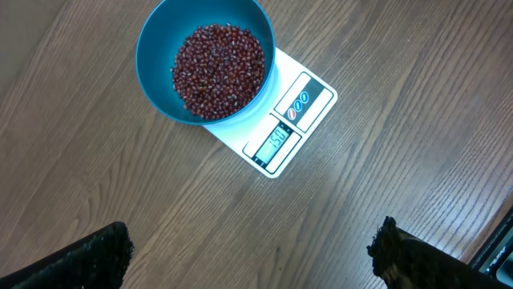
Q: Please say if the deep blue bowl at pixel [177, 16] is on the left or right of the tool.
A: left
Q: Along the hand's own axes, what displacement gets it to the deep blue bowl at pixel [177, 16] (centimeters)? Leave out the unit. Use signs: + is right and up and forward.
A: -10.4, 7.4, 30.1
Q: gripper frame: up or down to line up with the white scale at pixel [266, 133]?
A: down
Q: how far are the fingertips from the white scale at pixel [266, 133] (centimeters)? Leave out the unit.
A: 27.4
